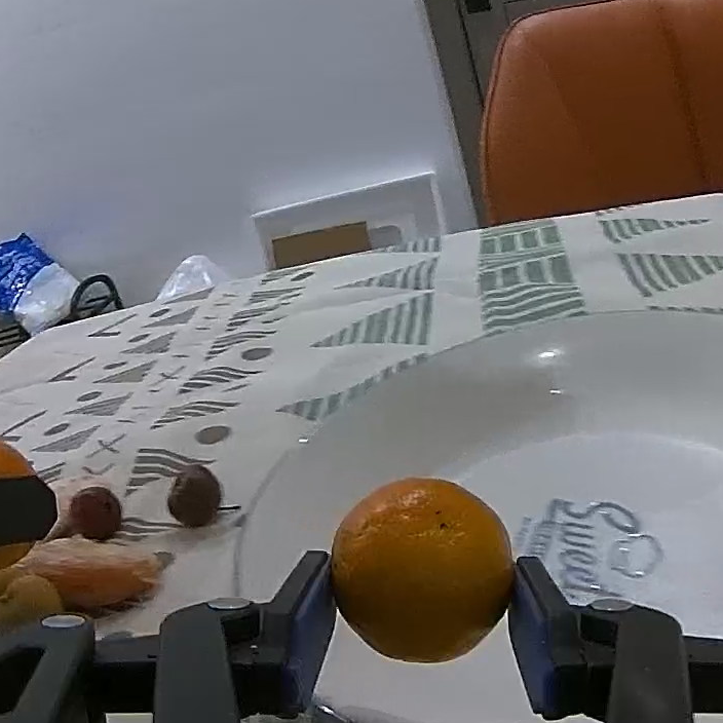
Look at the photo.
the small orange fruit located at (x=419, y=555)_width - 1.2 inches
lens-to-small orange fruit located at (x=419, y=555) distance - 4.9 inches
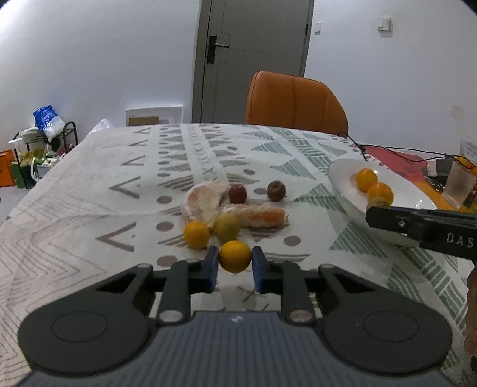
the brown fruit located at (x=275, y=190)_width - 0.9 inches
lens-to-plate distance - 12.9 inches
